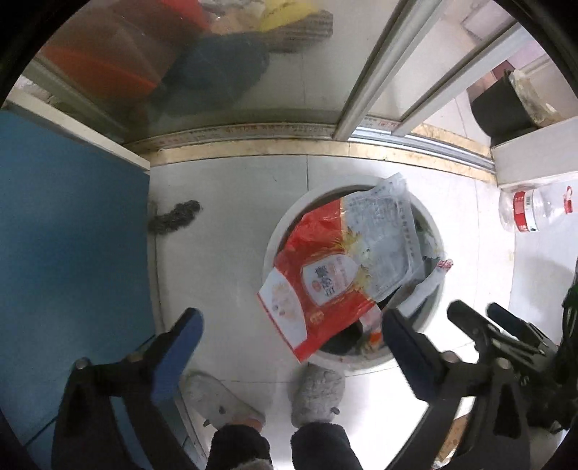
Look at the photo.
[request] What is the depth value of the spot at column 210, row 105?
[reply] 37.9 centimeters.
[request] What depth does the camera see the sliding door track seen at column 289, row 131 at?
[reply] 50.2 centimeters.
[request] What depth would a depth sensor at the camera report for the spot at column 172, row 212?
[reply] 49.2 centimeters.
[request] Depth to the spot at column 180, row 275, please.
[reply] 51.0 centimeters.
